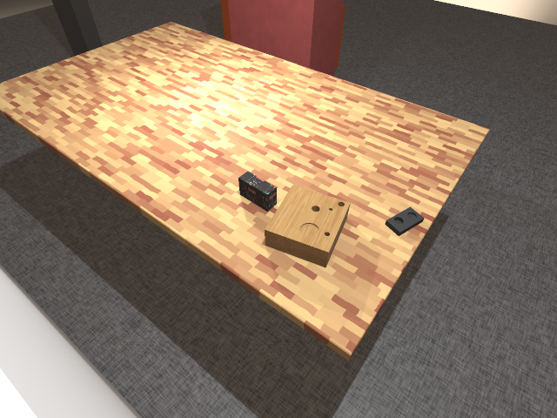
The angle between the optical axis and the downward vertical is 44°.
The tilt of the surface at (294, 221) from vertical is 90°.
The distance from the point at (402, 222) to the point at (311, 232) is 0.250 m.
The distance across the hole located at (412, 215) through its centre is 0.023 m.
